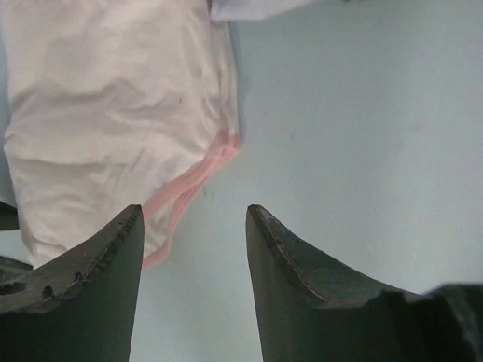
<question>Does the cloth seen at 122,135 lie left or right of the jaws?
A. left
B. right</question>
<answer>A</answer>
